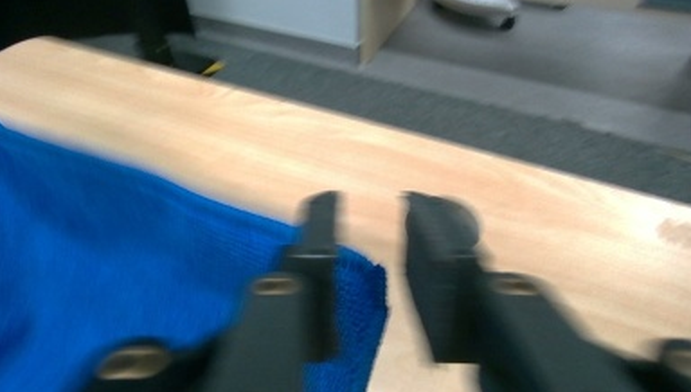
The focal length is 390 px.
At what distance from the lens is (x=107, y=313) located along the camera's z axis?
8.70 inches

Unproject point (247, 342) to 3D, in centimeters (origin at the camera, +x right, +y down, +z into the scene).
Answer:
(-1.4, 2.1, 5.5)

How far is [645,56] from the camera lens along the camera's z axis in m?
1.489

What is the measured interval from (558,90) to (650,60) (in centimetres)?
43.6

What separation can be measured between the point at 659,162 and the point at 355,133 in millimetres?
1182

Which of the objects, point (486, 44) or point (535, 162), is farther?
point (486, 44)

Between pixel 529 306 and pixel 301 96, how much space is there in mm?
1388

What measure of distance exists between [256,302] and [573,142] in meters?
1.336

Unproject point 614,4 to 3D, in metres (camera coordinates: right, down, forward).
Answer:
(0.720, -0.514, 1.058)

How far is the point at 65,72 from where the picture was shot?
42.3cm

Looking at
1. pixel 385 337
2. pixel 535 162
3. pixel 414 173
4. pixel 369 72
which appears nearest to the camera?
pixel 385 337

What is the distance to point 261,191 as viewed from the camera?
11.77 inches

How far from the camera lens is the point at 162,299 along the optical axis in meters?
0.220

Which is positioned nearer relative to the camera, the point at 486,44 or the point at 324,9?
the point at 324,9

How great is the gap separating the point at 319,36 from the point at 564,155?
96.5 centimetres

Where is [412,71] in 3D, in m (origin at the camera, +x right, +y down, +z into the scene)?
(0.251, -0.467, 1.469)

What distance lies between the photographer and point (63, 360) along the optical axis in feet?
0.675

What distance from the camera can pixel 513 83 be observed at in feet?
4.577

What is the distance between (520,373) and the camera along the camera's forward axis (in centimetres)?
5.4

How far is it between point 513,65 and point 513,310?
5.307 feet

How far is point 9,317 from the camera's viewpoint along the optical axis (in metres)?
0.216

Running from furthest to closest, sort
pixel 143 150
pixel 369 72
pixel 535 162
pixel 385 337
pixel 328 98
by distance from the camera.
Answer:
pixel 369 72 → pixel 328 98 → pixel 535 162 → pixel 143 150 → pixel 385 337

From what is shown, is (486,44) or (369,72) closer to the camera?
(369,72)
